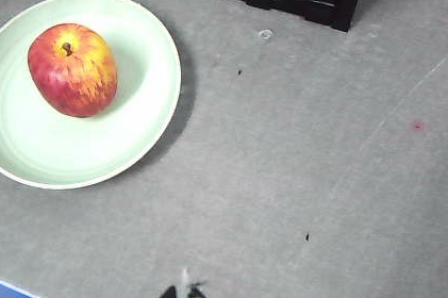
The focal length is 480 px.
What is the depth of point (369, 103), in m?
0.416
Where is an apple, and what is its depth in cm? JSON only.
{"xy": [72, 66], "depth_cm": 38.4}
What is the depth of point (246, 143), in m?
0.420
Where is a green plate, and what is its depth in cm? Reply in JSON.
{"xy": [42, 148], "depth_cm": 43.9}
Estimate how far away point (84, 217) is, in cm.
41.9
